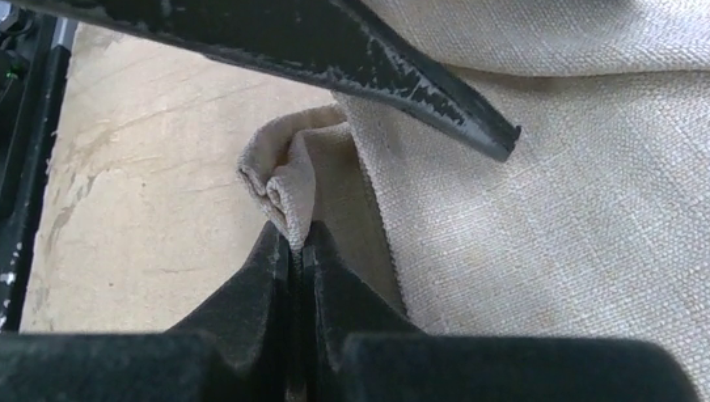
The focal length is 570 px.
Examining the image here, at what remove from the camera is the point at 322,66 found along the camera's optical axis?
0.285 feet

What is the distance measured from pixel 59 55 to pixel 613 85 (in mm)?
334

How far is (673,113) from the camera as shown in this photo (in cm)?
12.2

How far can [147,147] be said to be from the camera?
0.25m

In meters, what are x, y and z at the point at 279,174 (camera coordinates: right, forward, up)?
(-0.019, 0.140, 0.007)

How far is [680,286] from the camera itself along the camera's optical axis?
11.3cm

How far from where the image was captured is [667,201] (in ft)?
0.39

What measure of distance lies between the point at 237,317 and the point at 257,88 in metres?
0.15

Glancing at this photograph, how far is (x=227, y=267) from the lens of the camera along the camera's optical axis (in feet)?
0.62

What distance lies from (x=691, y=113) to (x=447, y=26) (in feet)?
0.19

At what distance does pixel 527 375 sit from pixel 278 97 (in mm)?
189

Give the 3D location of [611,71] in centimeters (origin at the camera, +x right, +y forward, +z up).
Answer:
(5.5, 12.8, 2.8)

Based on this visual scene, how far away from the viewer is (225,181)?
0.685 feet

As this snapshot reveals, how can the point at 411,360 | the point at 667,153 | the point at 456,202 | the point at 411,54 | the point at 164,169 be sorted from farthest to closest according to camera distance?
the point at 164,169
the point at 456,202
the point at 667,153
the point at 411,54
the point at 411,360

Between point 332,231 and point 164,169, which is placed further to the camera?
point 164,169

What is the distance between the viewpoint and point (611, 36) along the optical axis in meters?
0.13

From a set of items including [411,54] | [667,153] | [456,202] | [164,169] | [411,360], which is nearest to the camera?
[411,360]

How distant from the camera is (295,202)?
132mm

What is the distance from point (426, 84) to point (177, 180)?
0.15 meters

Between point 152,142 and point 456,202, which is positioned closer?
point 456,202

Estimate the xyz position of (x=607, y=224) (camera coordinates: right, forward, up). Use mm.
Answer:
(53, 125, -5)

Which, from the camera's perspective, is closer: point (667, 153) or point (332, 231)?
point (667, 153)

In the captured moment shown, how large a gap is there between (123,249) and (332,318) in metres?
0.17
